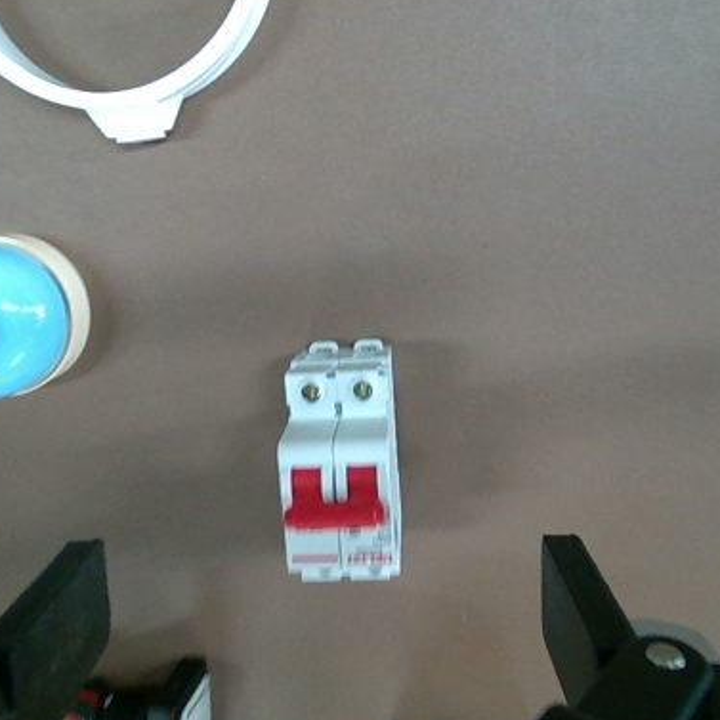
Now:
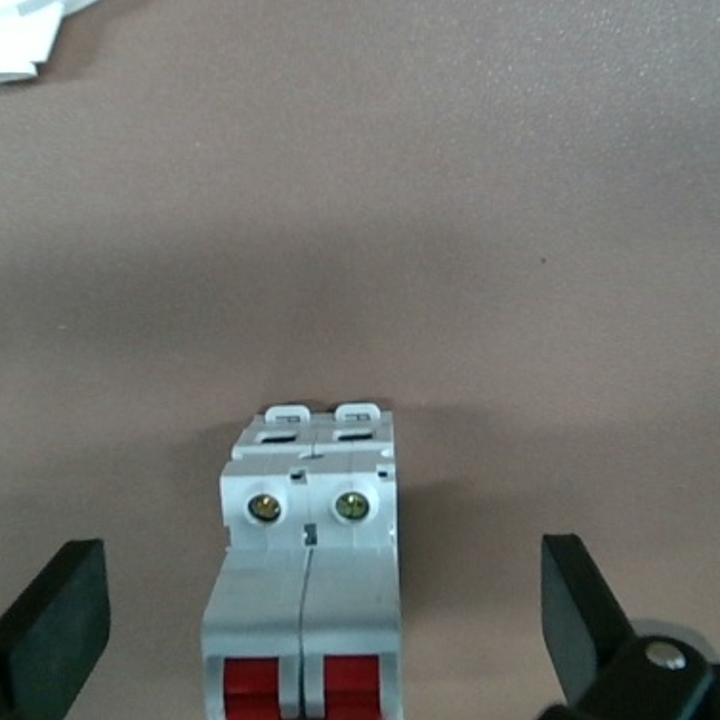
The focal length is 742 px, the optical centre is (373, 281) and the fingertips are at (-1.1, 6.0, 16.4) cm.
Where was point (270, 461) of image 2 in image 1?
[313, 368]
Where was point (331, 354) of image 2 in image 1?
[350, 309]
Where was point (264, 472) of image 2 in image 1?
[310, 372]
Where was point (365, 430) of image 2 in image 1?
[373, 355]
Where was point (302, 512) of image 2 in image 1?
[333, 395]
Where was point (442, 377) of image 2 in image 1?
[422, 322]
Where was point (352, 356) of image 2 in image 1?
[364, 310]
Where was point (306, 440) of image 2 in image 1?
[335, 358]
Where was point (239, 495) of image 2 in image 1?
[295, 385]
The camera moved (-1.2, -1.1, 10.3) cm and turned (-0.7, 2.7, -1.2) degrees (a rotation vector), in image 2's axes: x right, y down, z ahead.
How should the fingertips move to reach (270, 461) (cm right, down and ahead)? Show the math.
In image 1: (313, 368)
Lens distortion: small
With the camera's turn undone = (313, 368) rotated by (0.7, -2.7, 1.2) degrees = (276, 358)
Parallax in y = 358 − 461 = -103 px
Pixels from centre = 358 − 281 = 77 px
Depth = (focal length × move down − pixels from centre × move ahead) / parallax = (742 × (-1.1) − 77 × 10.3) / (-103) = (-816.2 − 793.1) / (-103) = -1609.3 / (-103) = 15.6 cm
Right of the camera = (x − centre x) × depth / focal length = (270 − 373) × 15.6 / 742 = -2.2 cm
Down from the camera = (y − centre y) × depth / focal length = (461 − 281) × 15.6 / 742 = 3.8 cm
From the fingertips = (right, down, depth) − fingertips = (-2.2, 3.8, 15.6) − (-1.1, 6.0, 16.4) = (-1.1, -2.2, -0.8) cm
Between the fingers? no
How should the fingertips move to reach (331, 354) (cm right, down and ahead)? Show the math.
In image 1: (350, 309)
Lens distortion: small
With the camera's turn undone = (350, 309) rotated by (0.7, -2.7, 1.2) degrees = (314, 299)
Parallax in y = 299 − 354 = -55 px
Pixels from centre = 299 − 281 = 18 px
Depth = (focal length × move down − pixels from centre × move ahead) / parallax = (742 × (-1.1) − 18 × 10.3) / (-55) = (-816.2 − 185.4) / (-55) = -1001.6 / (-55) = 18.2 cm
Right of the camera = (x − centre x) × depth / focal length = (331 − 373) × 18.2 / 742 = -1.0 cm
Down from the camera = (y − centre y) × depth / focal length = (354 − 281) × 18.2 / 742 = 1.8 cm
From the fingertips = (right, down, depth) − fingertips = (-1.0, 1.8, 18.2) − (-1.1, 6.0, 16.4) = (0.1, -4.2, 1.8) cm
Between the fingers? no
